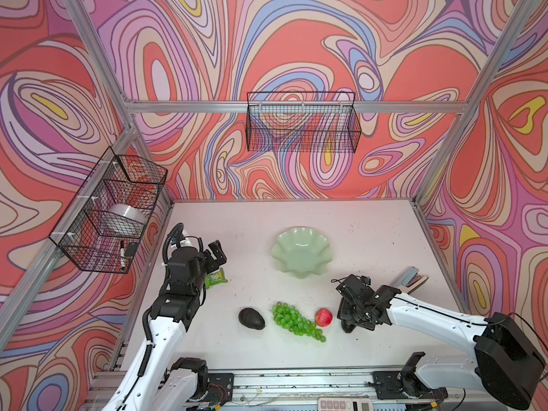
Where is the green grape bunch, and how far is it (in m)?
(286, 315), 0.828 m
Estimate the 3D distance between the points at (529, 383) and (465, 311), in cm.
60.1
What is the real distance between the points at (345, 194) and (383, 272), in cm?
43.7
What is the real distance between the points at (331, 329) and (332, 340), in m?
0.035
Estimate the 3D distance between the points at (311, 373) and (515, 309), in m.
0.619
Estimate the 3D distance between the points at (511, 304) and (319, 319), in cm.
56.2
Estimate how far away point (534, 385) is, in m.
0.424
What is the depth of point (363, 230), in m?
1.127
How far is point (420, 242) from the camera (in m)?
1.099
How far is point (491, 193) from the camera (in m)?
0.847
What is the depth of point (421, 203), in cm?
127.9
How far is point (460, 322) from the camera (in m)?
0.483
